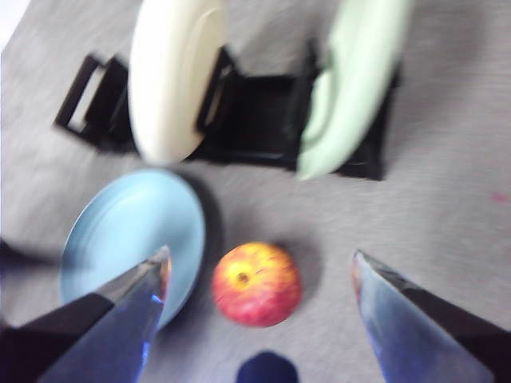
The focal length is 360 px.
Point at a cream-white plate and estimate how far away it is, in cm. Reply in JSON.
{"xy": [172, 76], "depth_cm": 28.5}
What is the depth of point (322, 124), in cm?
36.7
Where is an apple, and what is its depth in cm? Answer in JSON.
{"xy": [257, 284], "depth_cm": 28.2}
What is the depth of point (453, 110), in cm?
33.8
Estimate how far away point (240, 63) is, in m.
0.476
